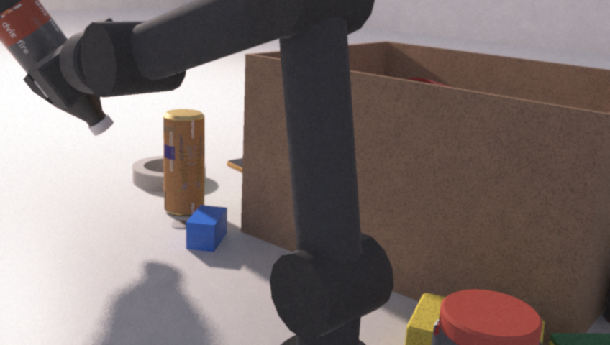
the depth at the block at (206, 228)?
(A) 183.3 cm (B) 116.7 cm (C) 47.3 cm (D) 74.3 cm
=> D
Estimate, in the real 3D scene, the distance from the spot at (18, 189) to the spot at (609, 188).
(A) 143.2 cm (B) 75.3 cm
=> B
I need to know if the can at (183, 161) is closer than 60 cm to the camera.
(A) Yes (B) No
=> B
Tell me the distance between the camera and the spot at (393, 335).
(A) 38.7 cm (B) 92.6 cm (C) 59.9 cm (D) 143.3 cm
=> C
Is the spot at (184, 67) nearer than 23 cm to the camera or not?
(A) No (B) Yes
=> A
How far back from the lens is the spot at (458, 214)?
(A) 130.1 cm (B) 61.4 cm
=> B
